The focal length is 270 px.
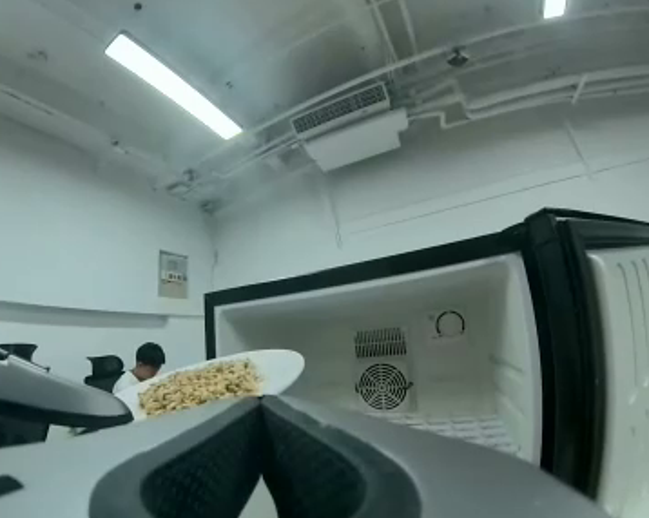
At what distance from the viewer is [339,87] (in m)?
1.936

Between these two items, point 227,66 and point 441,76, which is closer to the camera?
point 227,66

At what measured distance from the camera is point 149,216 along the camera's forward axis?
8.480 ft

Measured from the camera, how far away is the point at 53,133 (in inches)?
63.36

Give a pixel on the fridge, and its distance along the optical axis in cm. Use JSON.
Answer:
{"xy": [483, 350], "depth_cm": 38.9}

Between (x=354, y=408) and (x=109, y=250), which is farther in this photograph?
(x=109, y=250)

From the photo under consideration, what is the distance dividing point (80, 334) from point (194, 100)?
6.903ft

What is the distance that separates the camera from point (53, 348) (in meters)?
1.413

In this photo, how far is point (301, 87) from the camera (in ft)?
7.908

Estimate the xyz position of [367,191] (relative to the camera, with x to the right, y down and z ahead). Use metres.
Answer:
(0.443, -0.689, 2.793)

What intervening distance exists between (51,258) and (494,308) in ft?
8.736

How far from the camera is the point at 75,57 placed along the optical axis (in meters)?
1.245

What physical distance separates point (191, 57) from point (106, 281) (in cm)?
212.3

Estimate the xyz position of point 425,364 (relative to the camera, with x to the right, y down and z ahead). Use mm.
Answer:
(163, 165, 419)

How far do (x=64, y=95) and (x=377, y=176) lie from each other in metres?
3.015

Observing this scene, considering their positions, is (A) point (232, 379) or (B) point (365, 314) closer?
(A) point (232, 379)

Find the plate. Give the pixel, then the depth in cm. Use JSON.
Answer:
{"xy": [216, 379], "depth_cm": 17.8}

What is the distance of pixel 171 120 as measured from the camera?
7.301 ft

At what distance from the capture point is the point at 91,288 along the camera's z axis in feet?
5.969
